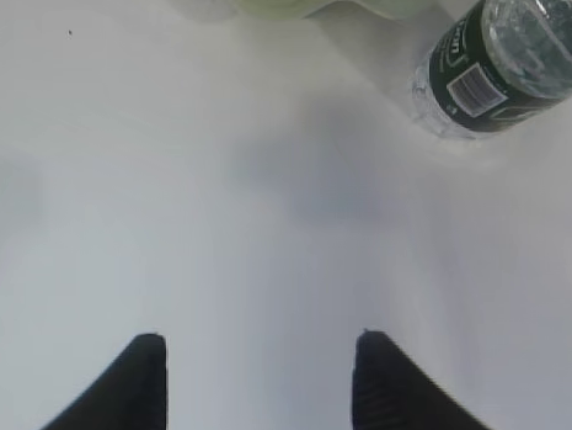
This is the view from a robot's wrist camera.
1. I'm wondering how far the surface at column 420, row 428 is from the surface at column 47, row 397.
25.3 cm
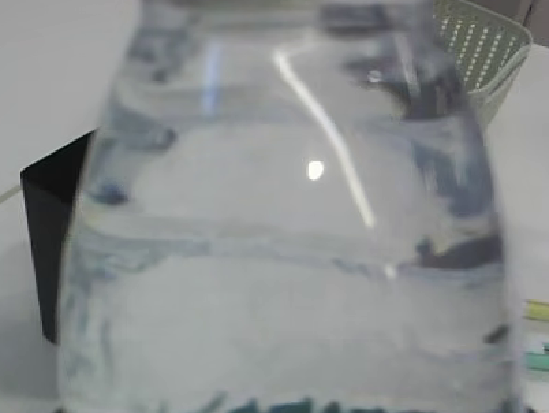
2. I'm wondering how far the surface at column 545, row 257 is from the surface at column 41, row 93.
38.0 cm
